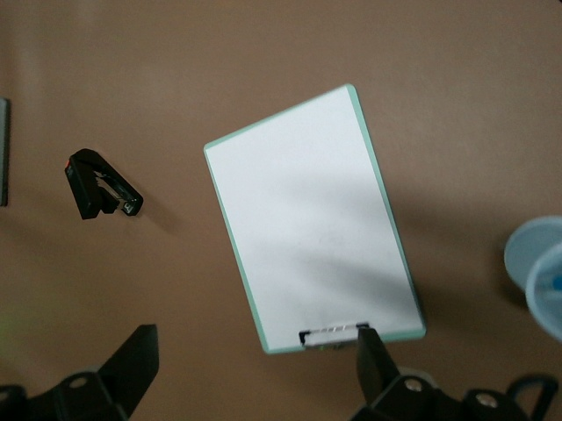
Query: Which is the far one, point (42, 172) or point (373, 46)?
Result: point (42, 172)
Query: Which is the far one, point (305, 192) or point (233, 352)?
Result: point (233, 352)
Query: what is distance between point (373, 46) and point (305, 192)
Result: 185 millimetres
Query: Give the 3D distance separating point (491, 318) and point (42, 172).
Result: 743 millimetres
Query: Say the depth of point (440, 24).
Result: 354 millimetres
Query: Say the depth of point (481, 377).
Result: 379 millimetres
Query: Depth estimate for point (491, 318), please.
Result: 368 millimetres
